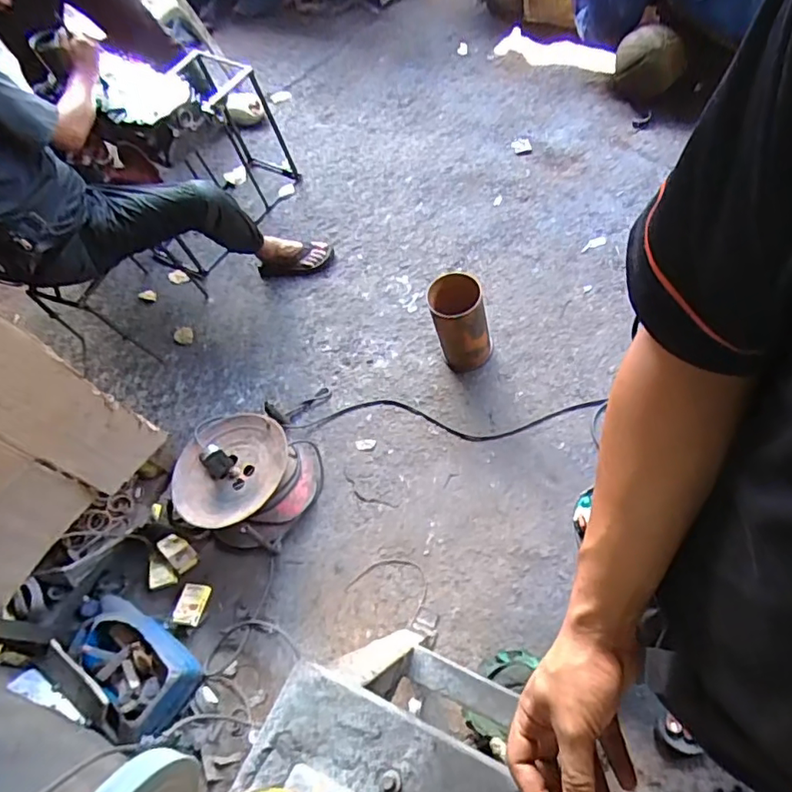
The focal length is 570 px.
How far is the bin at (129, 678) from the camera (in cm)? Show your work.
Edges: (80, 629), (177, 717)
Actual span: about 29.4 cm
Span in pixels = sqrt((177 - 80)^2 + (717 - 629)^2) = 131 px
Distance = focal length * actual span / span in pixels = 570 * 29.4 / 131 = 127.9 cm
